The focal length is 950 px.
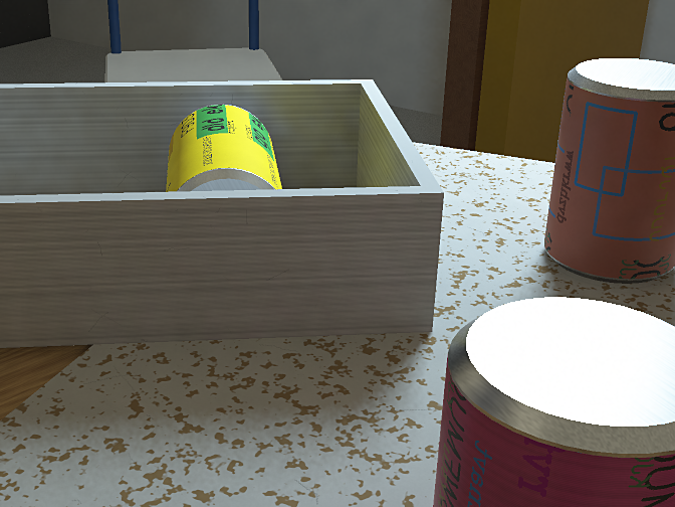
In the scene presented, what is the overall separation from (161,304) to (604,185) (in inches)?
9.51

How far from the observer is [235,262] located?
45.0 cm

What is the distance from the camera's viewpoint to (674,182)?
513mm

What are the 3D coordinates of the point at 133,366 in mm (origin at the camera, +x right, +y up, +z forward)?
(-96, -53, 443)

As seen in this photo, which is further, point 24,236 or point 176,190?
point 176,190

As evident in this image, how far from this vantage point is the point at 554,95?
8.387 feet

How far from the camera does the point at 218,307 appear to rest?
0.460m

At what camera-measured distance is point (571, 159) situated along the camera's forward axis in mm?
525

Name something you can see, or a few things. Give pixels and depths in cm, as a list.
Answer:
- can (625, 168): 50.6 cm

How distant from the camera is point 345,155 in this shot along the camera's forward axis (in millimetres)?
639

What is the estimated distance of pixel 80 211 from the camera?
0.429 metres

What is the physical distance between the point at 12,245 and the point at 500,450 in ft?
0.951

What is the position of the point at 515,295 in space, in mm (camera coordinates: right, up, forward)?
(96, -23, 521)

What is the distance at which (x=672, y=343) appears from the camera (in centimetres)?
23.6

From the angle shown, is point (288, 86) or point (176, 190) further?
point (288, 86)

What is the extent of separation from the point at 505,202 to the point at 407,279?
196 millimetres

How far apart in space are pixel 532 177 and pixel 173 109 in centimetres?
25.9

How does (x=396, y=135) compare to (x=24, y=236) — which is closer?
(x=24, y=236)
